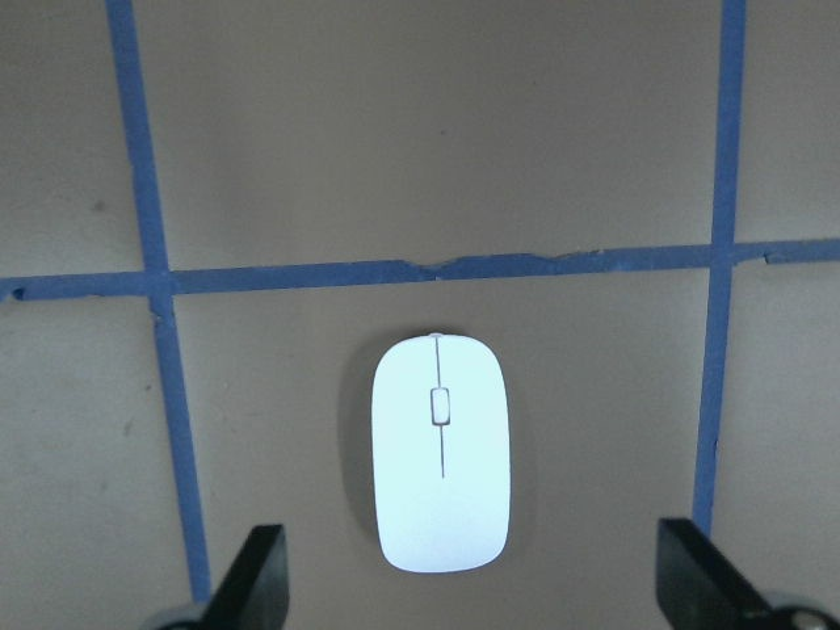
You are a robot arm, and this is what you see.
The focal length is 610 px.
Seen from the wrist camera, the mouse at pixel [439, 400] is offset from the fingertips by 0.2 inches left.
The along-axis distance from the fingertips to the mouse works out to 3.5 inches.
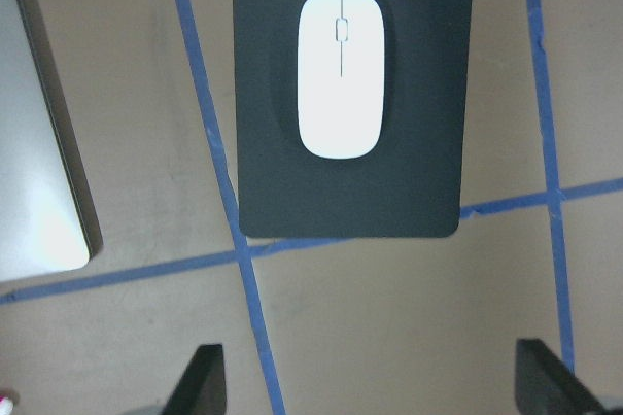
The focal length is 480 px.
Seen from the wrist camera, the mouse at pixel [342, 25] is offset from the fingertips by 0.2 inches left.
The along-axis distance from the fingertips to the mouse works out to 6.7 inches.
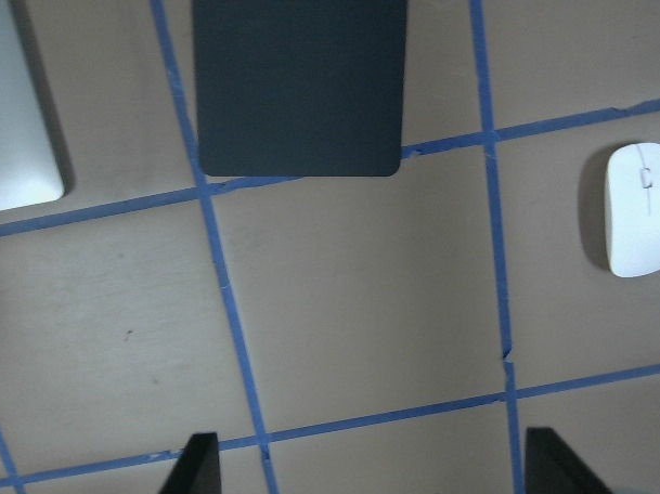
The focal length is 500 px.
Seen from the wrist camera, the mouse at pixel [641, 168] is offset from the fingertips by 9.1 inches right.
The along-axis distance from the fingertips to the mouse works out to 9.8 inches.
